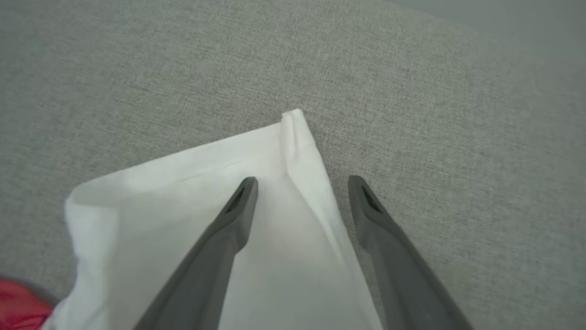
Input: Roughly how far is the spot at pixel (x=122, y=117) from the spot at pixel (x=545, y=140) in the actual scene in centimeters?
Output: roughly 25.4 cm
Input: Roughly how far is the spot at pixel (x=176, y=240) from the spot at pixel (x=464, y=220) in the actual scene in centimeters?
Output: roughly 15.0 cm
Input: Roughly how far is the spot at pixel (x=463, y=153) from the spot at pixel (x=79, y=283) in the actual scene in centimeters?
Output: roughly 20.9 cm
